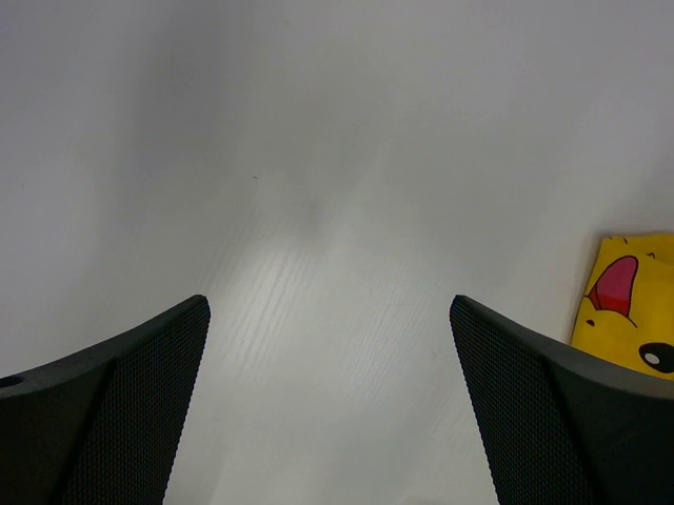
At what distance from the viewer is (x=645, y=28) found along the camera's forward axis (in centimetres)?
34.3

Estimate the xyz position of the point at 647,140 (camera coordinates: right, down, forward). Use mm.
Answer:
(276, -102, 364)

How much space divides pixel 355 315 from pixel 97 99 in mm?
242

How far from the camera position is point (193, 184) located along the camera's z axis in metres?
0.296

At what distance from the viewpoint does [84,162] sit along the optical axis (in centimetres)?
27.9

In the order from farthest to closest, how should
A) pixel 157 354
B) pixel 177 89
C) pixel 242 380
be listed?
1. pixel 242 380
2. pixel 177 89
3. pixel 157 354

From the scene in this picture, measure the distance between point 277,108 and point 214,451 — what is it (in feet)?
0.912

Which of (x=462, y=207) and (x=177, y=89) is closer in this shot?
(x=177, y=89)

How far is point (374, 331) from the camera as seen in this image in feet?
1.138

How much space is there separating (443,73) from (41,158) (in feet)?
0.962

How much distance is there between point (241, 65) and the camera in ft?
0.942

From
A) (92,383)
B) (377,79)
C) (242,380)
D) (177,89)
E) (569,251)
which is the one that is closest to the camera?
(92,383)

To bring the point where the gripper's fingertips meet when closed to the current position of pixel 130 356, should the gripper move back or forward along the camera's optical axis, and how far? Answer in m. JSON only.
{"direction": "back", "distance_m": 0.057}

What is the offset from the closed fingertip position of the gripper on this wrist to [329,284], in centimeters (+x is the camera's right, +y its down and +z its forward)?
(-0.4, 0.6, 18.2)

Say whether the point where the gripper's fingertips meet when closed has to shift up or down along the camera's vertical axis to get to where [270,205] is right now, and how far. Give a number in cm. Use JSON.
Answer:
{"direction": "up", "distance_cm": 5.5}

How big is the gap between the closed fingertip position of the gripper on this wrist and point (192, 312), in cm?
4.7

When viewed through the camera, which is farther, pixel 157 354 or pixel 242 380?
pixel 242 380

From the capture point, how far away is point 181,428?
0.124 meters

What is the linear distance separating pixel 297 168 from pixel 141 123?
0.364 feet

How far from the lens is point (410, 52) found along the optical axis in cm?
30.8

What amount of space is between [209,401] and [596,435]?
312 mm

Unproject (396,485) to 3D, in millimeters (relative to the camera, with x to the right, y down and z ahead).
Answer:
(55, 215, 383)

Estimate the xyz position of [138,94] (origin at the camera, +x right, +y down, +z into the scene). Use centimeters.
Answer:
(-13.5, -10.9, 27.8)

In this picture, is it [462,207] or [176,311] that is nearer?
[176,311]

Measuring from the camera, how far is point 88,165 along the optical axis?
11.04 inches

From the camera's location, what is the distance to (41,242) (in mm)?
284

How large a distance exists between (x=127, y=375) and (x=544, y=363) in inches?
3.57
